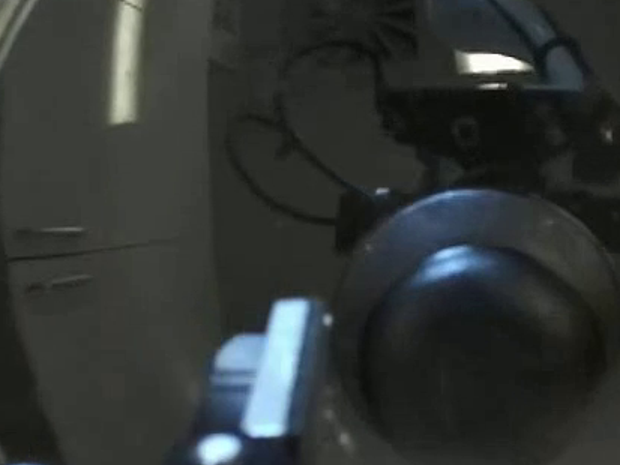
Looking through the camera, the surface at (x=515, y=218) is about 0.200 m away.
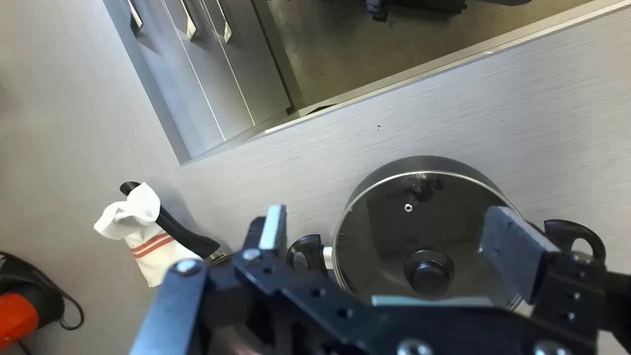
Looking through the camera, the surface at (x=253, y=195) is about 0.627 m away.
